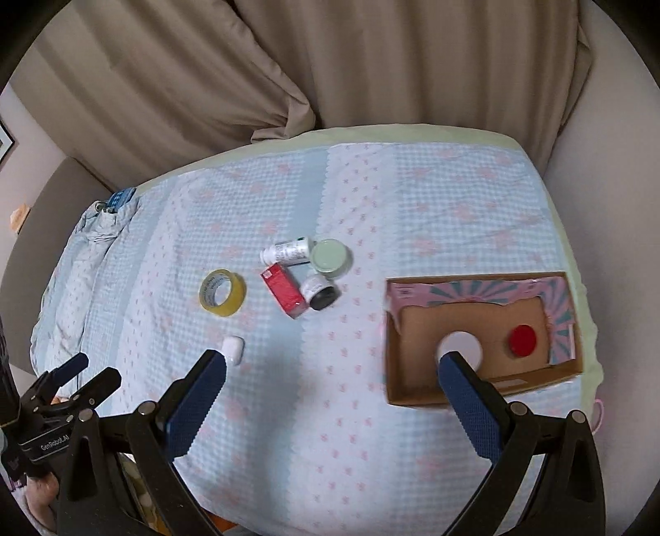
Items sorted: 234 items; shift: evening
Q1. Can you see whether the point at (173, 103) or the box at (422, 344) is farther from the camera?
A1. The point at (173, 103)

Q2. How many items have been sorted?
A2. 234 items have been sorted.

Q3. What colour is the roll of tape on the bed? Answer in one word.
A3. Yellow

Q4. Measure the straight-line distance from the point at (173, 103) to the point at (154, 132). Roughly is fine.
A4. 0.15 metres

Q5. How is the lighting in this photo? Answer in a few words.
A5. Soft, fairly even indoor light

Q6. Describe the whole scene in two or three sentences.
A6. A bed with a light blue and white patterned sheet has several small items on it, including a roll of tape, a red carton, some small containers and a small white object. An open cardboard box on the right holds a white round item and a red round item. Curtains hang behind the bed, and black gripper jaws with blue pads reach in from the bottom.

